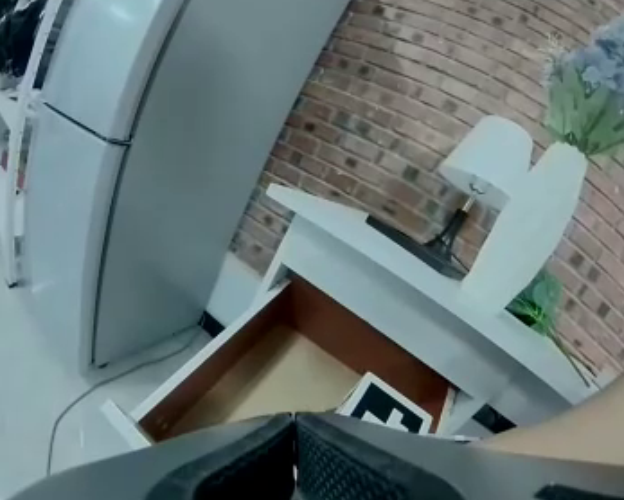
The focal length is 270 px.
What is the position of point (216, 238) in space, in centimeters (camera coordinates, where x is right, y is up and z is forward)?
(-31.5, 4.3, 87.3)

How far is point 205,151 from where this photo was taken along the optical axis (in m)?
0.63

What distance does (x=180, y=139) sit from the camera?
545mm

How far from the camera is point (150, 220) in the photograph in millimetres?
581

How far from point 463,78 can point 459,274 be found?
26.30 inches

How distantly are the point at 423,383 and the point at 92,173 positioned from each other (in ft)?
2.18

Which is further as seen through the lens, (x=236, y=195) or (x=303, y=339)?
(x=236, y=195)

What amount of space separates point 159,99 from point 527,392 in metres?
0.72

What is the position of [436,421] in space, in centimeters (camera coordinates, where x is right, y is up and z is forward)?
(16.4, -21.4, 29.4)

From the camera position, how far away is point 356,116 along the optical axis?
2.746 feet

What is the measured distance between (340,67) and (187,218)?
27.15 inches

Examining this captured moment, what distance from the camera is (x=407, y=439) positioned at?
0.249ft

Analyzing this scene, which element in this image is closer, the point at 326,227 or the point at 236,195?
the point at 326,227

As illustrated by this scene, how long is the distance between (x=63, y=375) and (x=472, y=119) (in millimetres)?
1389

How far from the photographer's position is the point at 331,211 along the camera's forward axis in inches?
14.33

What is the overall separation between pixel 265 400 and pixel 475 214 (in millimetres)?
737

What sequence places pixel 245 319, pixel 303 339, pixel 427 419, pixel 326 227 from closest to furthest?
pixel 427 419 < pixel 326 227 < pixel 245 319 < pixel 303 339

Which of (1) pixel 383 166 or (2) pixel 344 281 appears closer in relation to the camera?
(2) pixel 344 281

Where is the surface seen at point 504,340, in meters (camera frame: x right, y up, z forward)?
(0.181, -0.079, 0.218)

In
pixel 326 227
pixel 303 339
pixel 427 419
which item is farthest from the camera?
pixel 303 339

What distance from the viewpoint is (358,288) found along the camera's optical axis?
0.32 metres

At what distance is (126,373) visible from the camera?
0.67 m

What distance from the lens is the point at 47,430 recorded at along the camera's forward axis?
403mm
